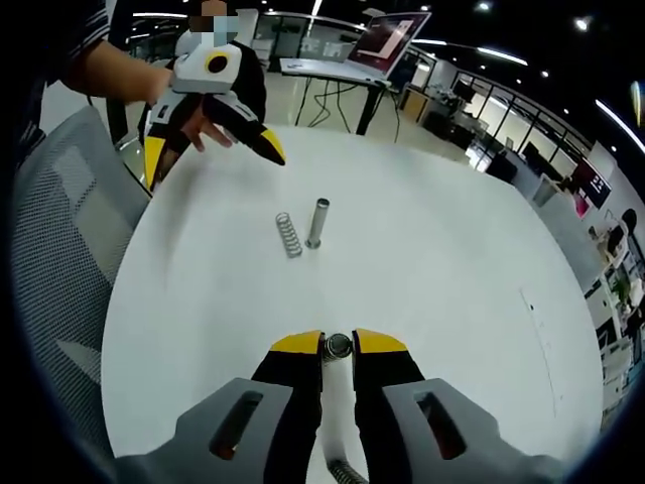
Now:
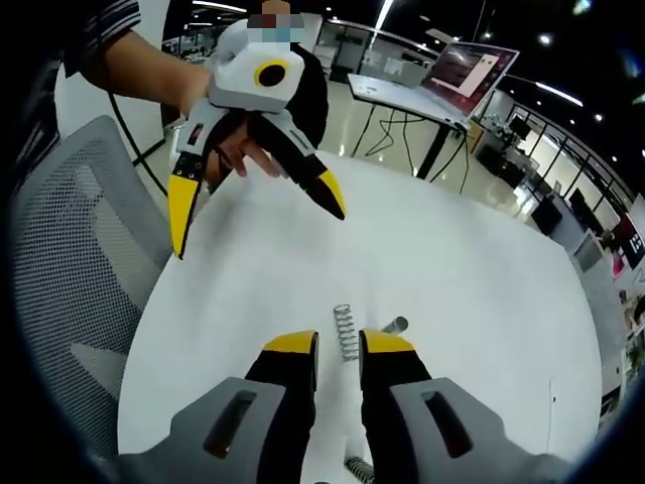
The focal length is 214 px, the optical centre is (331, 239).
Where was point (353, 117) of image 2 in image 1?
[294, 104]
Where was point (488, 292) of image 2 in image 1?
[424, 208]
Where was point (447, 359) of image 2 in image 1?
[390, 254]
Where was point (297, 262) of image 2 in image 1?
[245, 195]
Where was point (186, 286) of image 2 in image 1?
[159, 229]
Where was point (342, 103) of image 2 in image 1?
[282, 92]
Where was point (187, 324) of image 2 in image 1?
[161, 254]
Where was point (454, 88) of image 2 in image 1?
[375, 54]
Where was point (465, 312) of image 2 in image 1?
[401, 219]
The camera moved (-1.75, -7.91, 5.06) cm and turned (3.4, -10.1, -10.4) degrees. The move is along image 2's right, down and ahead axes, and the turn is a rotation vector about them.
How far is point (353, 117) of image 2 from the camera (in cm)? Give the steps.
Match in image 1: (294, 104)
Lens distortion: too large to triangulate
Depth by eye ≈ 297.5 cm
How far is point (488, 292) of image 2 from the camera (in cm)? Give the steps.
Match in image 1: (424, 208)
Lens distortion: too large to triangulate
Depth by eye ≈ 24.8 cm
